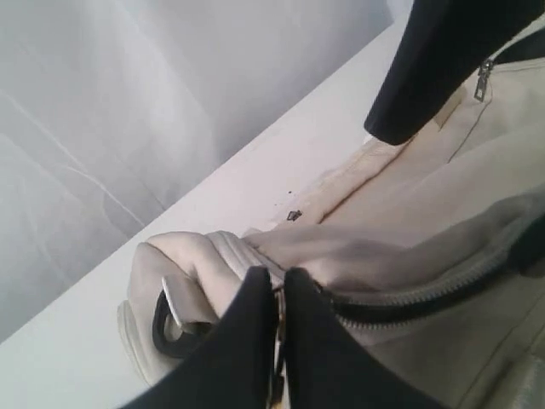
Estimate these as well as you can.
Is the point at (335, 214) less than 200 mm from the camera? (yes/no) No
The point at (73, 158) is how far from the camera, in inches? 26.5 in
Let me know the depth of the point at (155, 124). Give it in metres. 0.737 m
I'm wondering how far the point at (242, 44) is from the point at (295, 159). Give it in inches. 10.1 in
